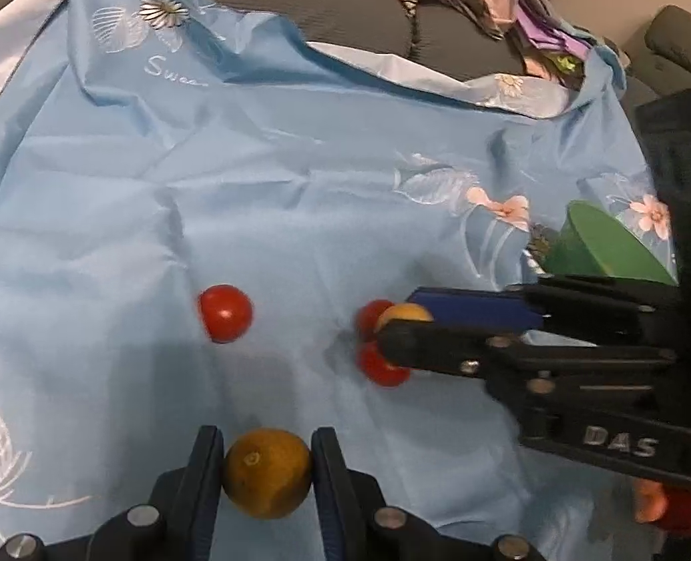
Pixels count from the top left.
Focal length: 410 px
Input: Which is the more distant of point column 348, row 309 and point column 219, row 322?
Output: Point column 348, row 309, by depth.
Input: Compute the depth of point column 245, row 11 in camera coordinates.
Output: I'd estimate 42 cm.
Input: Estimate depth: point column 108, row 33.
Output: 35 cm.
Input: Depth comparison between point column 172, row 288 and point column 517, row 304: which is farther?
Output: Point column 172, row 288, I'd say.
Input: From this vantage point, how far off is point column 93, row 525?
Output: Point column 93, row 525 sits about 12 cm away.
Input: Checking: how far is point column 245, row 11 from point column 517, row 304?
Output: Straight line: 47 cm.
